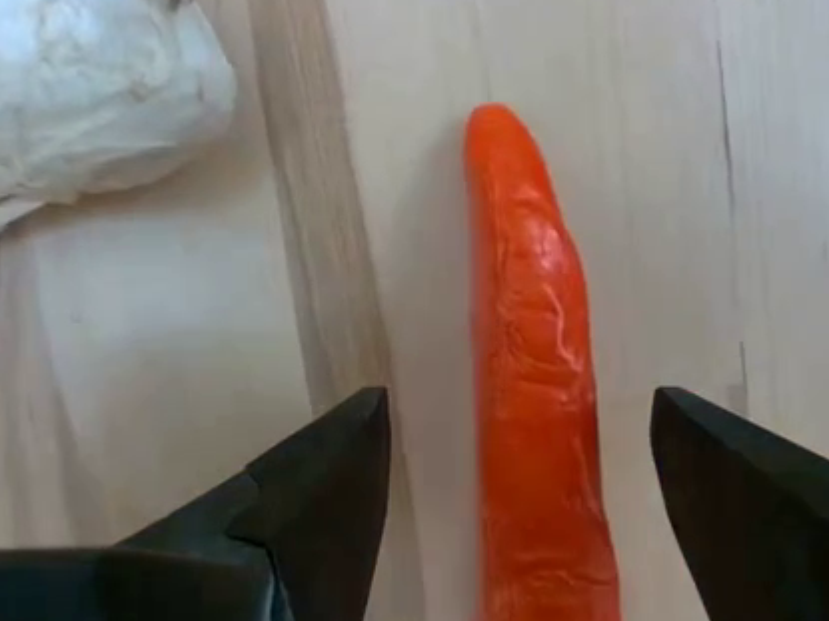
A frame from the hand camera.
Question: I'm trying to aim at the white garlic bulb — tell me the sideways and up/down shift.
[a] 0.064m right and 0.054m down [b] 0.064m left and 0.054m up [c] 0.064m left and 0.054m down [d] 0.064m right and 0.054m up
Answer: b

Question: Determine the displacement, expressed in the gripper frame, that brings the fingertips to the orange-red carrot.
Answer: 0.002m right, 0.006m up and 0.004m back

